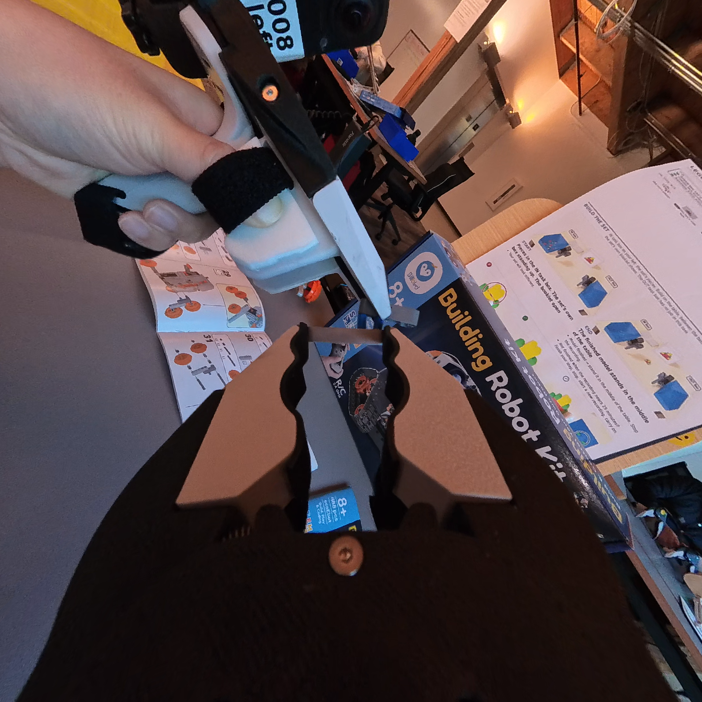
How far off is the printed sheet at pixel (592, 315) from whoever took this picture? In inches, please. No need to be exact.
14 inches
If I'm looking through this camera, how far away is the spot at pixel (649, 107)? In inches, please. No need to be exact.
169 inches
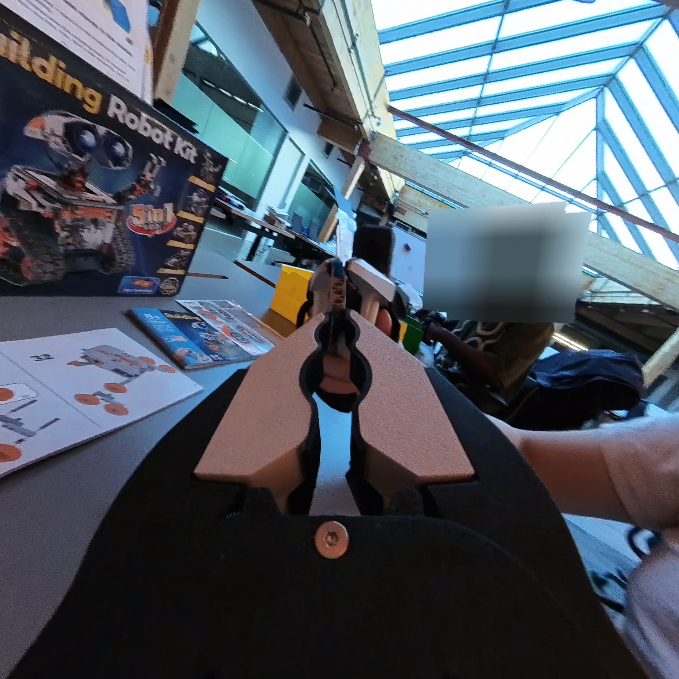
How far off is the closed booklet at pixel (205, 338) from whoever took this picture? In inches, please. No need to be exact.
15 inches
If I'm looking through this camera, how far away is the desk at pixel (53, 516)? In inches, please. No need to be exact.
6 inches
